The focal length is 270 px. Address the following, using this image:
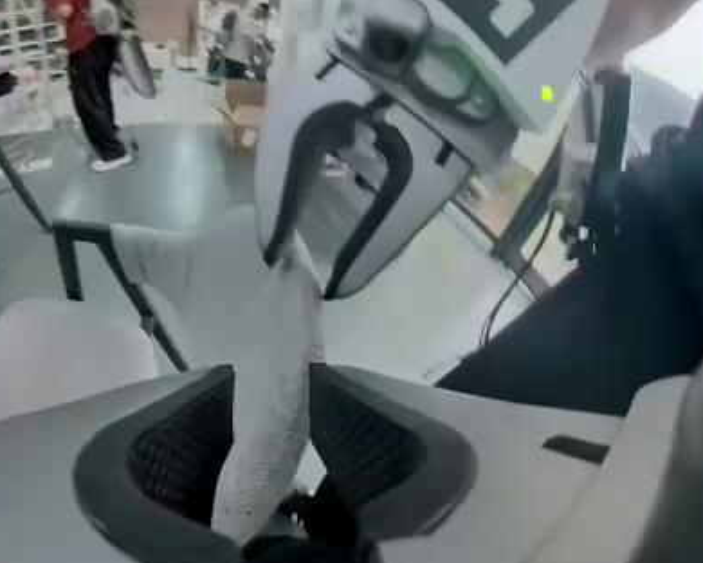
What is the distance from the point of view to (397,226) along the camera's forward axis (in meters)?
0.142

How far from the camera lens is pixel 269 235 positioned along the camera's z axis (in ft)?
0.487

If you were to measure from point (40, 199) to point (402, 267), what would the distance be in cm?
221.9

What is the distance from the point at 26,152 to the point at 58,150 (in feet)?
0.996

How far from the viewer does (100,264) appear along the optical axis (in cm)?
87.6

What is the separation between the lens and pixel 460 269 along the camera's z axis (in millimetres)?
1727

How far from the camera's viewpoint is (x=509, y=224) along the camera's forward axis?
186.4 cm

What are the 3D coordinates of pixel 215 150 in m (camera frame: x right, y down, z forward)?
(-1.081, -1.072, 1.871)

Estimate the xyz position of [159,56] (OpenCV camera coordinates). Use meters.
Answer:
(-3.045, -3.813, 2.867)

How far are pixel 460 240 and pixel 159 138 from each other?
8.627 ft

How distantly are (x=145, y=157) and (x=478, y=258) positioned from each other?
255.1 centimetres

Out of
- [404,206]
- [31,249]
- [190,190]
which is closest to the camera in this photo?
[404,206]

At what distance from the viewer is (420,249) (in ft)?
5.656

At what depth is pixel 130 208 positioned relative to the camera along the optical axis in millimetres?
1154

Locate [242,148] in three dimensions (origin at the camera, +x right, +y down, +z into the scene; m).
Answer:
(-0.804, -1.020, 1.815)

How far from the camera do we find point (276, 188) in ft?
0.444

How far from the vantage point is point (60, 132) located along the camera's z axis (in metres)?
1.355

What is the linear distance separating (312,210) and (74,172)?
1729 millimetres

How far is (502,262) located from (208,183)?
6.977 ft

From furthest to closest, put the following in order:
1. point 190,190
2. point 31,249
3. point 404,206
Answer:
point 190,190
point 31,249
point 404,206

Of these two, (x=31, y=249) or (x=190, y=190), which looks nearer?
(x=31, y=249)
